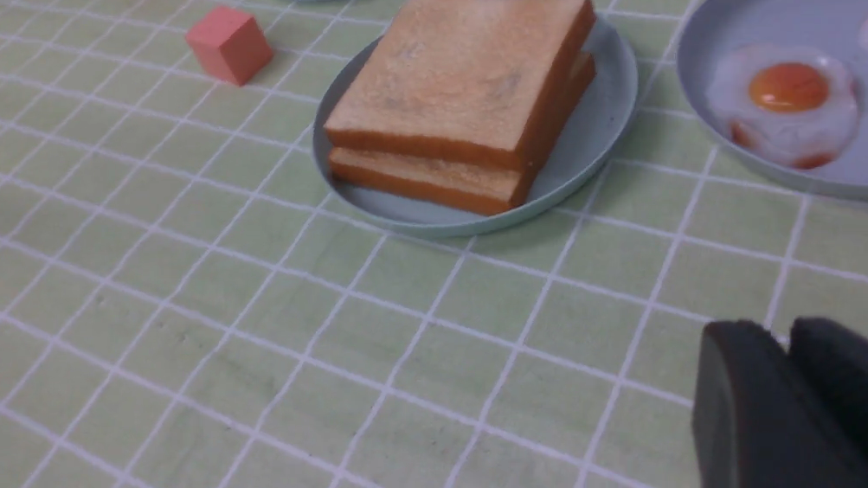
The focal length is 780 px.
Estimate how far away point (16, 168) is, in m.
0.537
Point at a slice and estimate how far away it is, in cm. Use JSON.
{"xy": [458, 84], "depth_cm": 41.5}
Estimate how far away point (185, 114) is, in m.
0.532
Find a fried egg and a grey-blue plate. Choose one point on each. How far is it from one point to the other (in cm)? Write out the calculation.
Fried egg: pixel (781, 93), depth ≈ 40.2 cm
Grey-blue plate: pixel (800, 0), depth ≈ 45.5 cm
Difference in the image plane ≈ 6.8 cm
Depth difference = 45.5 − 40.2 = 5.3 cm
Straight-line distance = √(difference in the image plane² + depth difference²) = √(6.8² + 5.3²) = 8.6 cm
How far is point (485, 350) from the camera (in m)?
0.356
